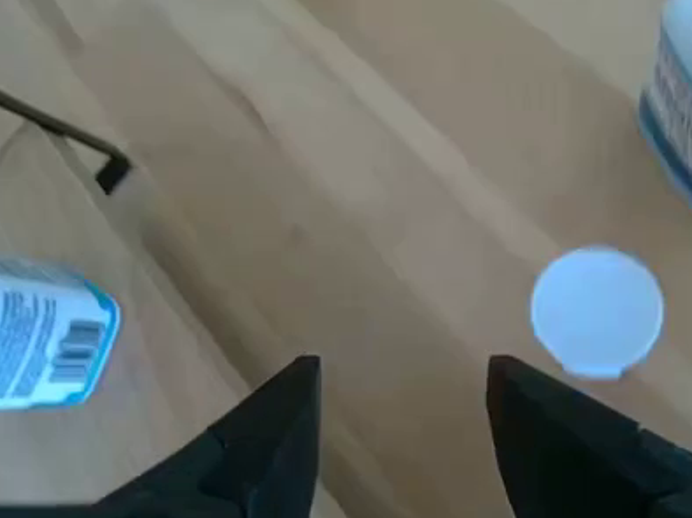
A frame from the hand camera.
I'd like to know the width of the white cap located at (x=598, y=294). (in millimetres) 26 mm
Range to the white cap located at (x=598, y=294) (millimetres)? 119 mm
